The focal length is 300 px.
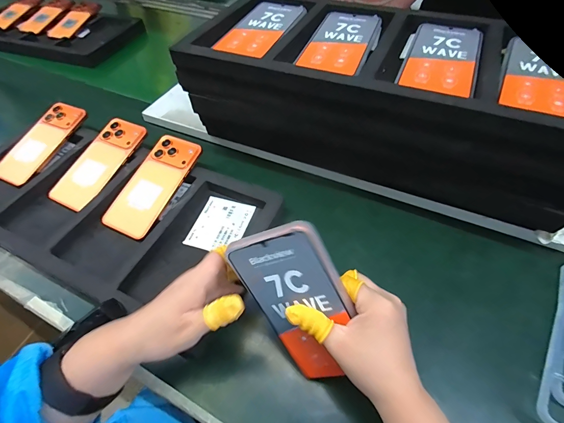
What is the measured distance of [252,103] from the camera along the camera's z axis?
1.270 feet

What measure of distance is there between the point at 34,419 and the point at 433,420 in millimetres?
294

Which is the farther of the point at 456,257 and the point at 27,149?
the point at 27,149

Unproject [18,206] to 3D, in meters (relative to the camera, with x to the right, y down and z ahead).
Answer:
(-0.387, -0.007, 0.440)

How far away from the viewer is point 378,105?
0.309 m

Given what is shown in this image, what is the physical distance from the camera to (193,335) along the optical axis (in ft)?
0.793

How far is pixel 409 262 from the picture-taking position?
371 mm

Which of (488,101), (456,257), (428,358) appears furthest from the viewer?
(456,257)

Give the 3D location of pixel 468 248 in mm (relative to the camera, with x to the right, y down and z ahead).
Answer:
(238, 47, 381)

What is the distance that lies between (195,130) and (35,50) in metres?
0.593

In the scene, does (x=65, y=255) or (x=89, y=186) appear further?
(x=89, y=186)

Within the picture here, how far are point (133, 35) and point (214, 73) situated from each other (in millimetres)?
588

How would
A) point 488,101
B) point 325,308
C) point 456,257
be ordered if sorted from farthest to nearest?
1. point 456,257
2. point 488,101
3. point 325,308

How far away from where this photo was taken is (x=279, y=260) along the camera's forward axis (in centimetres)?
23.3

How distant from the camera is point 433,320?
0.326 m

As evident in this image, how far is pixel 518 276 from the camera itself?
1.191 ft

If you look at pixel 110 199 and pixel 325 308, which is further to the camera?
pixel 110 199

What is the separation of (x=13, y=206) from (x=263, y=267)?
0.428 metres

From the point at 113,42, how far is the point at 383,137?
756 millimetres

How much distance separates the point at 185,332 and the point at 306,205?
0.801ft

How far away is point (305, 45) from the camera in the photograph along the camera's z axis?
0.382 m

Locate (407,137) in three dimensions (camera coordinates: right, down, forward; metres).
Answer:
(0.136, -0.080, 0.325)

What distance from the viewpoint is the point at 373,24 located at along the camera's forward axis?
0.410 m
